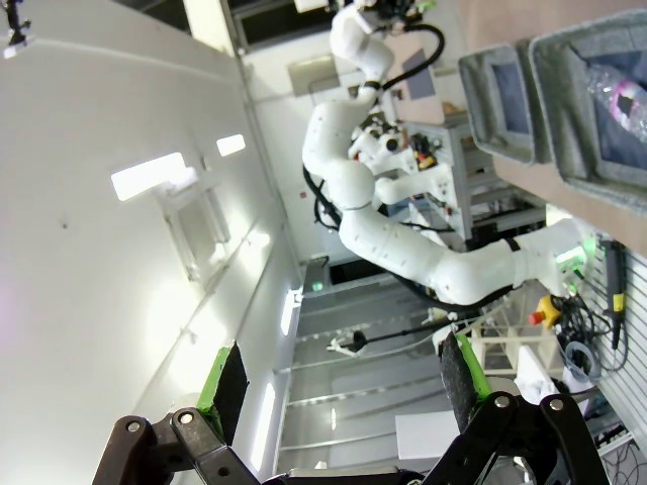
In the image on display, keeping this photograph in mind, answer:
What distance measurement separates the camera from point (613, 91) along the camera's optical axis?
1.017 feet

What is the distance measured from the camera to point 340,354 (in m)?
4.441

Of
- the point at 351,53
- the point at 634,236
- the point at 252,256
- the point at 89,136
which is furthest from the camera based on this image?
the point at 252,256

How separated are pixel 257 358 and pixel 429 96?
2.859m

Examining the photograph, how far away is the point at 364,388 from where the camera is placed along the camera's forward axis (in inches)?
152.87

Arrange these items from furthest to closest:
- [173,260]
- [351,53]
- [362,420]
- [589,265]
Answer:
[362,420]
[173,260]
[351,53]
[589,265]

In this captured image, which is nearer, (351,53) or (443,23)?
(351,53)

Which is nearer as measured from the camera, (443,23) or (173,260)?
(443,23)

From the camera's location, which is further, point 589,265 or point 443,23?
point 443,23

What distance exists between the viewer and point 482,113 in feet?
2.545

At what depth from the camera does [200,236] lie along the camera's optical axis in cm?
309.9

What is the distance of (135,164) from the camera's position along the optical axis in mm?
2333

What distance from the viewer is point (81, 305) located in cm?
154.7

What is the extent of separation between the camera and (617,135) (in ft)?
1.237

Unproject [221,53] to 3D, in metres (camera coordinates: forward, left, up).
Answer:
(4.924, 1.517, 3.018)

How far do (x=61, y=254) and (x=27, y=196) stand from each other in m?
0.332

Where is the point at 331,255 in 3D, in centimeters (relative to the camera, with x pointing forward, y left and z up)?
(666.0, -16.3, -5.7)

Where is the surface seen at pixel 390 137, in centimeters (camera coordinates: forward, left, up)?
(177.7, -34.4, 57.1)

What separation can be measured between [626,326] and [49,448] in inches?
77.36

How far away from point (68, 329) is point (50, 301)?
6.36 inches

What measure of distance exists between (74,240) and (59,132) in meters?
0.611

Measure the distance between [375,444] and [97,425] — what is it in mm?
2679

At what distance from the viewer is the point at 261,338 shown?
3.794m
